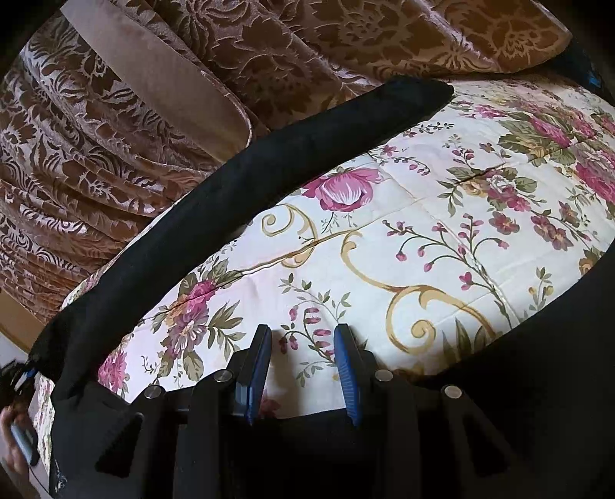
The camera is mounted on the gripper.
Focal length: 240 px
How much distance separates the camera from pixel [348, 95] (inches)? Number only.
12.8

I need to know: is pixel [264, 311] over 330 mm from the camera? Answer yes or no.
no

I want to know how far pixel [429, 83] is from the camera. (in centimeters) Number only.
20.5

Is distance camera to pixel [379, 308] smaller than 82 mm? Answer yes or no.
no

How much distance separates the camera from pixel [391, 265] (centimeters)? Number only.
12.3

